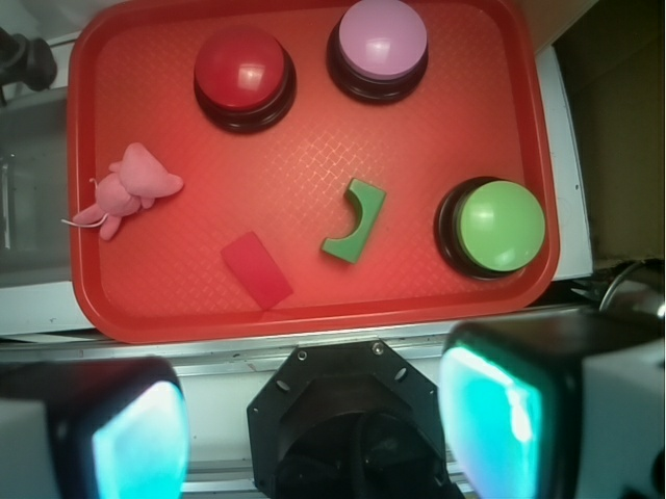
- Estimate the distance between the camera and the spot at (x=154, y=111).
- 29.7 centimeters
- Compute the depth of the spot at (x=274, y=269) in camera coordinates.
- 28.5 centimeters
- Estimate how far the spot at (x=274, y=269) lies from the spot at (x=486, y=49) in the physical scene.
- 28.5 centimeters
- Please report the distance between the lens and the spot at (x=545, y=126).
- 29.2 centimeters
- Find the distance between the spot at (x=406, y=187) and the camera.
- 30.0 centimeters
